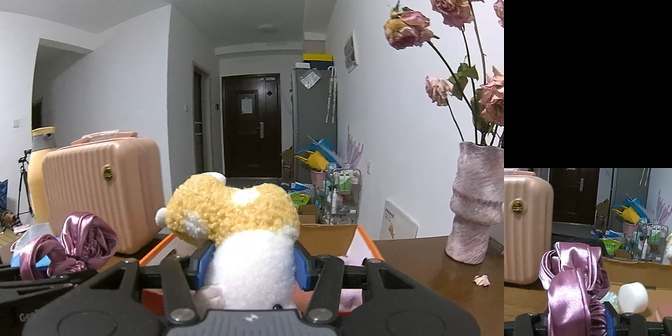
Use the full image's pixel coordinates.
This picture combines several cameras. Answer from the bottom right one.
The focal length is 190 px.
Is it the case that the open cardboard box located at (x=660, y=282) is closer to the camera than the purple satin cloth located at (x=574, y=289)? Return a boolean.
False
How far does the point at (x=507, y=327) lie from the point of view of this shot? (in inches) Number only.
4
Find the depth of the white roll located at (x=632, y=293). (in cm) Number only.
34
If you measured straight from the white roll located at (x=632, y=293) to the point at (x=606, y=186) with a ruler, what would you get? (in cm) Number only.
445
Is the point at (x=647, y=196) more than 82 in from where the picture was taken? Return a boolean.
True
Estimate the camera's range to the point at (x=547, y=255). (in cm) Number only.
17
